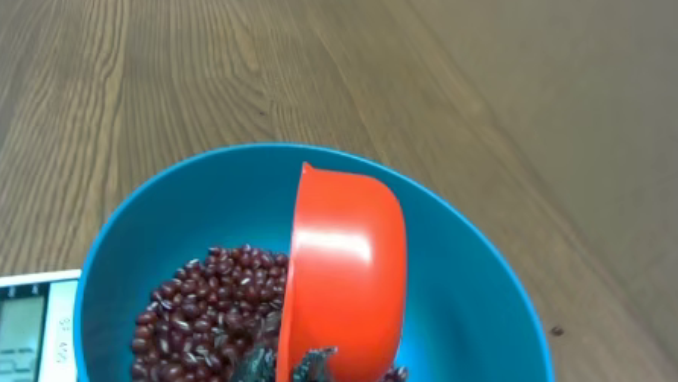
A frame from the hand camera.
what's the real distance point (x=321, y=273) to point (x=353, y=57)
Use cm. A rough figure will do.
The 3D distance between point (x=321, y=273) and point (x=353, y=57) comes to 47 centimeters.
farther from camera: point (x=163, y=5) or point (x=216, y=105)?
Between point (x=163, y=5) and point (x=216, y=105), the object deeper in the scene is point (x=163, y=5).
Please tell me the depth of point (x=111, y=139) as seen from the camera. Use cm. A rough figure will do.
The scene depth at point (x=111, y=139) is 35 centimeters.
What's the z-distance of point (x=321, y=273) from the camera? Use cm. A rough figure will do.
The depth of point (x=321, y=273) is 12 centimeters.
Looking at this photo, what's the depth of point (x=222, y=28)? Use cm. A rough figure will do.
Point (x=222, y=28) has a depth from the camera of 51 centimeters.
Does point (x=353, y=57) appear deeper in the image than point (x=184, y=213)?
yep
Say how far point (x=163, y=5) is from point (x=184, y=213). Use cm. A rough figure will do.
distance from point (x=163, y=5) to point (x=184, y=213) is roughly 39 centimeters
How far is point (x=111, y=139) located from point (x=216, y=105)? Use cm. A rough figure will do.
The Euclidean distance from point (x=111, y=139) to point (x=216, y=105) measures 10 centimeters.
